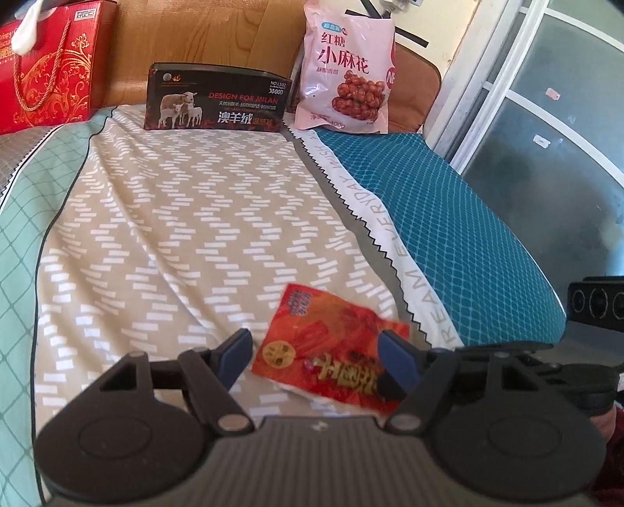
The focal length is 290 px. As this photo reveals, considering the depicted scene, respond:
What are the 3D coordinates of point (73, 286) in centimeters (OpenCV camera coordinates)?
(-14.4, 1.1, 12.5)

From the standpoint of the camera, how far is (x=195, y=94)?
30.1cm

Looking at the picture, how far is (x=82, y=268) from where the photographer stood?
14.1 centimetres

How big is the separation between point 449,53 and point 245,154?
0.650m

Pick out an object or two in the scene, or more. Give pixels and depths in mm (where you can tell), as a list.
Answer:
- red gift bag [51, 66]
- black box [217, 103]: 325 mm
- zigzag-patterned bedspread [187, 218]: 206 mm
- pink snack bag [347, 70]: 392 mm

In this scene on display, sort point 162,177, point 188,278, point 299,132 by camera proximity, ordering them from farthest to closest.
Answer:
point 299,132 → point 162,177 → point 188,278

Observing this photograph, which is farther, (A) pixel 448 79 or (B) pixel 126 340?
(A) pixel 448 79

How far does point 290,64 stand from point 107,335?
56.4 centimetres

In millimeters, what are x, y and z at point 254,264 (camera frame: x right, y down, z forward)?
(-45, -2, 200)

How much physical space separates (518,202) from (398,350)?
0.607 meters

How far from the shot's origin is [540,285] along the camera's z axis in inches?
13.73

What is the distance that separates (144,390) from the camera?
6.5 centimetres

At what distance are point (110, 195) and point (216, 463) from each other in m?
0.236

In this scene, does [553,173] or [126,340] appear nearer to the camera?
[126,340]

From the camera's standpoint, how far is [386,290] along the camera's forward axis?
219mm

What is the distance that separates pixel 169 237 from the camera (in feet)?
0.619

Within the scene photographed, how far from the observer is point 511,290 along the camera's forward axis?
0.996 ft

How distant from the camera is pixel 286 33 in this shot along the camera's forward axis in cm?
40.4
